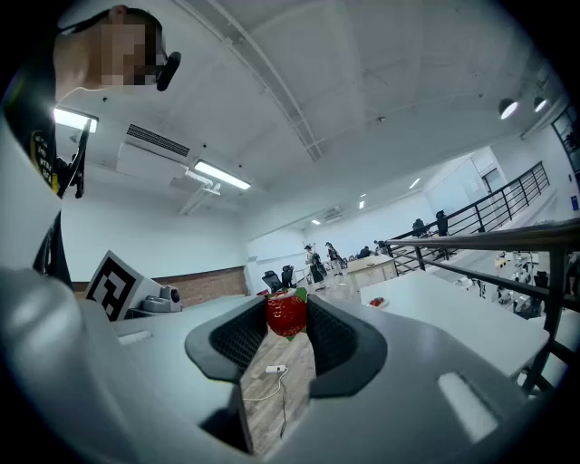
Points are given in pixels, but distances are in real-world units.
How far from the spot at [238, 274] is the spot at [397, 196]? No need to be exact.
693cm
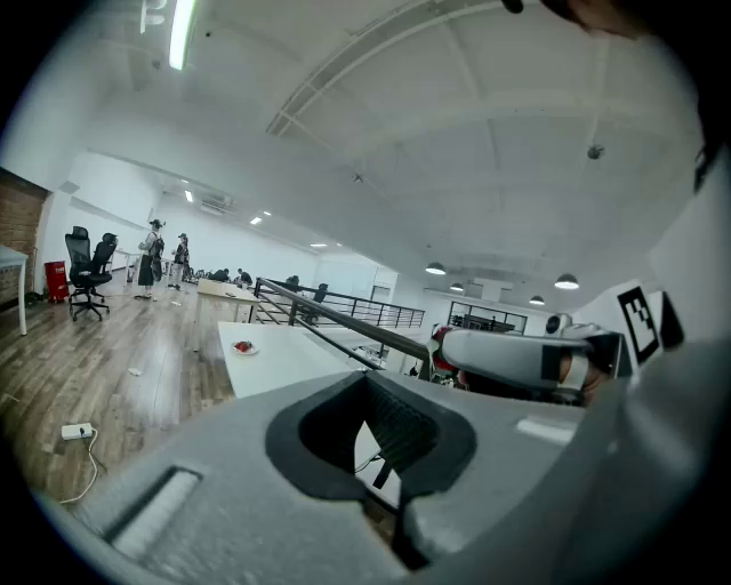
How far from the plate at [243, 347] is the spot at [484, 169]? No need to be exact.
403cm
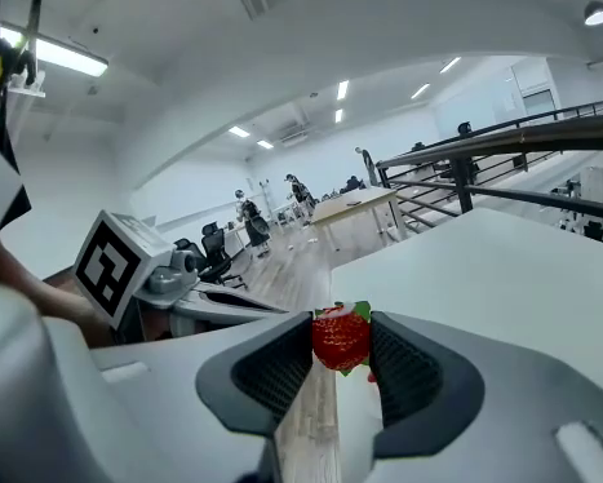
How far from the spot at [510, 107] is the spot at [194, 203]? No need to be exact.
774cm
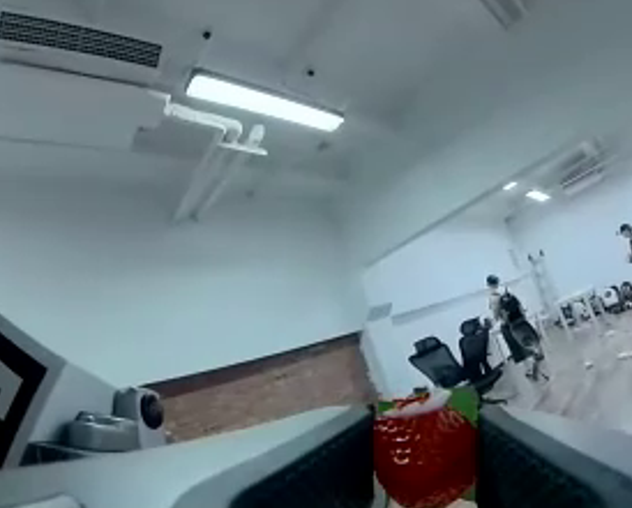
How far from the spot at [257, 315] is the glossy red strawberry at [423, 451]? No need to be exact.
342cm
